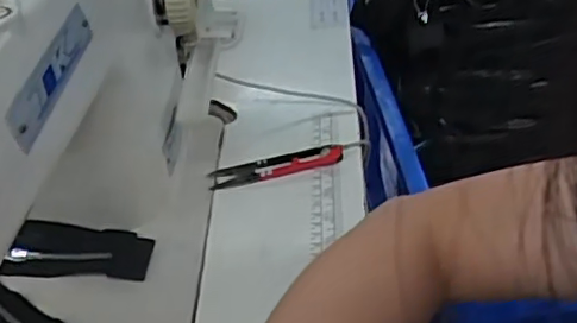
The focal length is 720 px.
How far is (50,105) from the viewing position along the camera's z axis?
0.338 m

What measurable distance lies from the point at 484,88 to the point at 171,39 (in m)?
0.435

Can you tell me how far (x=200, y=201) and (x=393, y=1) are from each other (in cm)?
35.1

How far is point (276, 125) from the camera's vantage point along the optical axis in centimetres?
61.4

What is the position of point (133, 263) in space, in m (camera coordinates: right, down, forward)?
(-0.107, 0.071, 0.495)

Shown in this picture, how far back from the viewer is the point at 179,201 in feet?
1.765

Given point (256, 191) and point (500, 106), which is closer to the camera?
point (256, 191)

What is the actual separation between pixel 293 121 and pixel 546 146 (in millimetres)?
429

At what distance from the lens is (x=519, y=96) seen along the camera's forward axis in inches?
34.49

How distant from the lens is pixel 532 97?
0.878 metres

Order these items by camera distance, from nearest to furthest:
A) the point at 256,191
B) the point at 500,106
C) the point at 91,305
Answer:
1. the point at 91,305
2. the point at 256,191
3. the point at 500,106

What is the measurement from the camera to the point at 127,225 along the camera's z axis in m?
0.522

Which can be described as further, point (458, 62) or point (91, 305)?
point (458, 62)

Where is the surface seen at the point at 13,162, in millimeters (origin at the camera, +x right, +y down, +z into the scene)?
(-115, 0, 298)

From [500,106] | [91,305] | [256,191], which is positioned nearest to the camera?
[91,305]

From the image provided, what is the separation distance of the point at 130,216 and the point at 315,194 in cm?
13.8

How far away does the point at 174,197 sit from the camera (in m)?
0.539

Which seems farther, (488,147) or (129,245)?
(488,147)

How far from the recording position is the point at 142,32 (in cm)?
54.3

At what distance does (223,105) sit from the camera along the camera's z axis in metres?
0.628

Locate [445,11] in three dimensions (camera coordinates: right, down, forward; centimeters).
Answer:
(16.5, -15.8, 76.2)

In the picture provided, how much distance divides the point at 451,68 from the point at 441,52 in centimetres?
2.6

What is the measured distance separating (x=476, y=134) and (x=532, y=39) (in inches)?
5.41
